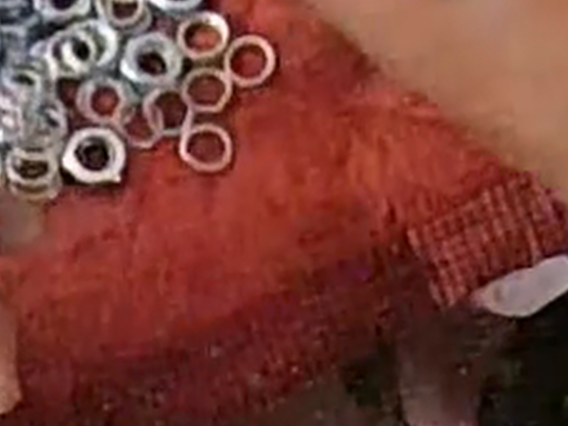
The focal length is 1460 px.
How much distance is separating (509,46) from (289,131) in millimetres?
87

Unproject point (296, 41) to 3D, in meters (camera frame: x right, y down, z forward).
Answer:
(0.003, -0.047, 0.399)

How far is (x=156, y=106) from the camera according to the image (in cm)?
39.1

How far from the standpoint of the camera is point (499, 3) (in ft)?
1.052

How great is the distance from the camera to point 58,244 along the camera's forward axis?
0.376m

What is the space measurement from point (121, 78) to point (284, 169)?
0.050 metres

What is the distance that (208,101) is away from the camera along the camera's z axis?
393 mm

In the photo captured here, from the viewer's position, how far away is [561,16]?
0.315 meters

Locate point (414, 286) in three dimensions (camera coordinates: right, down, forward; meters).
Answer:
(0.035, 0.020, 0.402)

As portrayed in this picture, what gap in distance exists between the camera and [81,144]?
1.257 feet

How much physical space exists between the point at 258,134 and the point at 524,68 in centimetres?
9.2

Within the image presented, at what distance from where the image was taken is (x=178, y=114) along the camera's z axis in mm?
392

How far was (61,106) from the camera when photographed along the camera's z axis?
387 millimetres

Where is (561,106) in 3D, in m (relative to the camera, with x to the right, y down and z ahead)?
(0.059, -0.023, 0.320)

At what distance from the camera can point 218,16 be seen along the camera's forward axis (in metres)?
0.400
